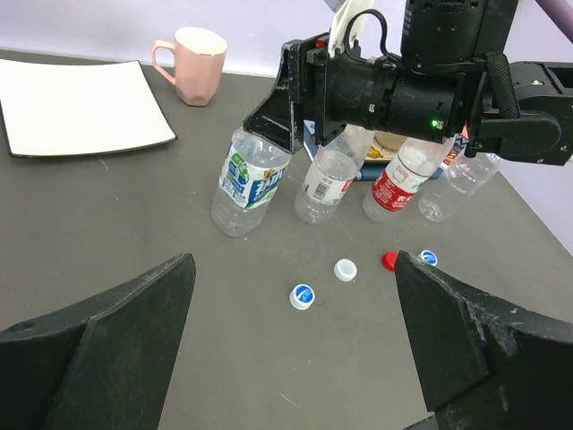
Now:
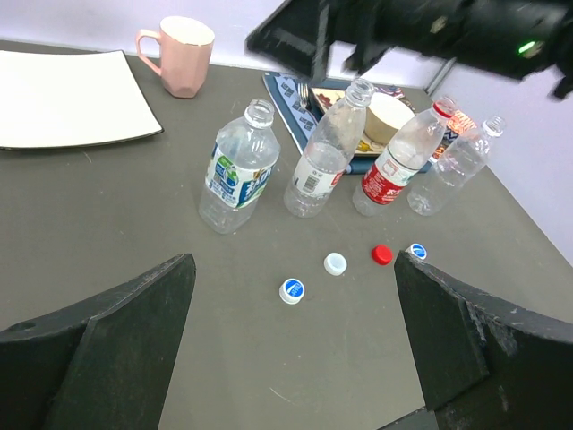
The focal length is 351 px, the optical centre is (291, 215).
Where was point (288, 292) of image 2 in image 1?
[298, 298]
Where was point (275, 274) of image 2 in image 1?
[285, 280]
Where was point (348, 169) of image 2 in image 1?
[359, 176]
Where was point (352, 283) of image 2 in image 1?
[362, 289]
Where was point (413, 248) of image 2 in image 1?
[423, 255]
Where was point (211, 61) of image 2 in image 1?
[224, 70]
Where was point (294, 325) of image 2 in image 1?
[304, 331]
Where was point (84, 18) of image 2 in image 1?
[102, 30]
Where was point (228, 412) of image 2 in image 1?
[239, 416]
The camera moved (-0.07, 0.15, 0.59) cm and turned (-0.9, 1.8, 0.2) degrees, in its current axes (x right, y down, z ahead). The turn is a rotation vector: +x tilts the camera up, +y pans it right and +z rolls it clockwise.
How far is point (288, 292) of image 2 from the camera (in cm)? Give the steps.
Same point in image 1: (298, 298)
Lens distortion: small
With the camera's turn undone = (298, 298) rotated by (0.9, -1.8, -0.2) degrees = (287, 292)
Parallax in x = 287 − 288 = -1 px, too small to triangulate
Depth by eye ≈ 44.8 cm
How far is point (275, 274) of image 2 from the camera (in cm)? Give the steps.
Same point in image 1: (285, 280)
Lens distortion: small
With the camera's turn undone = (285, 280) rotated by (0.9, -1.8, -0.2) degrees = (274, 274)
Parallax in x = 274 − 275 = -1 px, too small to triangulate
Depth by eye ≈ 47.4 cm
